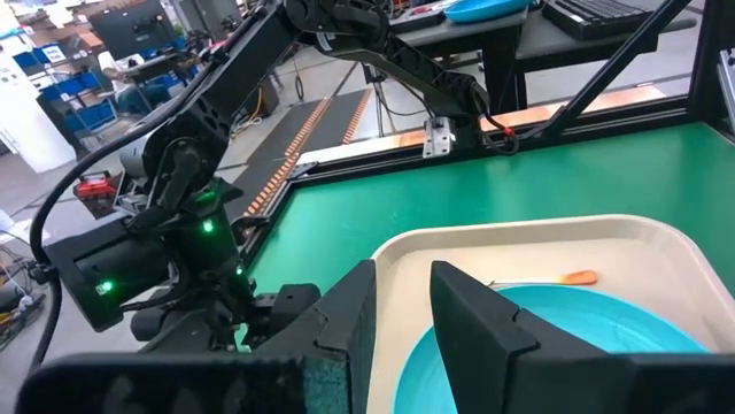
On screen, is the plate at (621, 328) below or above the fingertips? below
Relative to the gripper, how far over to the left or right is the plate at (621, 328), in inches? right: 9.1 inches
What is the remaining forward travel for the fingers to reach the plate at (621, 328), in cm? approx. 20.1 centimetres
